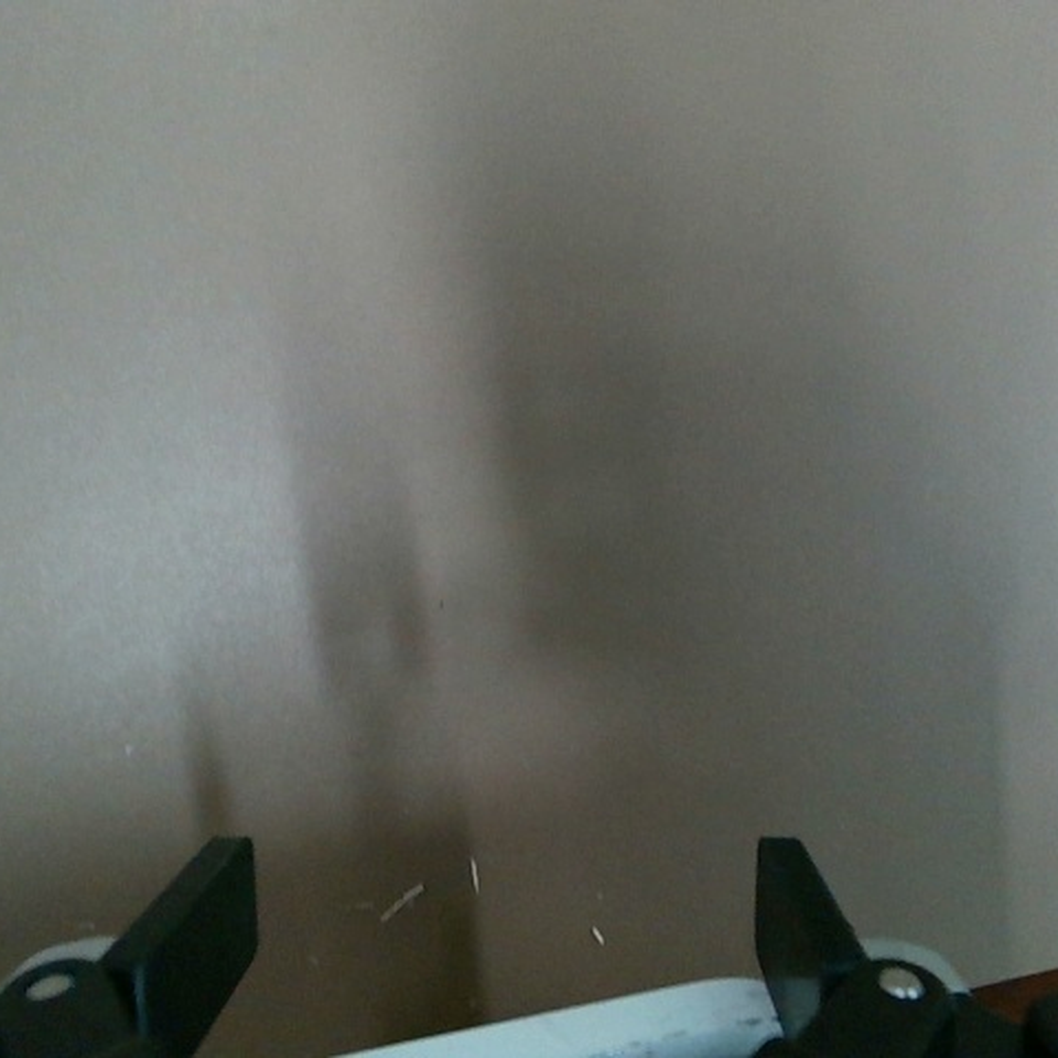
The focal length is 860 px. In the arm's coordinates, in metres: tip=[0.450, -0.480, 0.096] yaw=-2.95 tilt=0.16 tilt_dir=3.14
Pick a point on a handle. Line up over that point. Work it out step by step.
Handle: at (598, 1026)
Going straight down, the gripper lands at: (475, 700)
Gap right in the image ≈ 0.011 m
Gap up in the image ≈ -0.011 m
Image right, in the arm's axes = (cos(yaw), sin(yaw)) = (cos(-2.95), sin(-2.95)) = (-0.982, -0.190)
Image up, in the arm's axes = (-sin(yaw), cos(yaw)) = (0.190, -0.982)
Move = gap right × image right + gap up × image up = 0.011 × (-0.982, -0.190) + (-0.011) × (0.190, -0.982) = (-0.013, 0.009) m
New position = tip + move = (0.450, -0.480) + (-0.013, 0.009) = (0.437, -0.471) m
Distance to move = √((-0.013)² + 0.009²) = 0.016 m
Lined up before moving (within 0.02 m)? 0.016 < 0.02, so yes
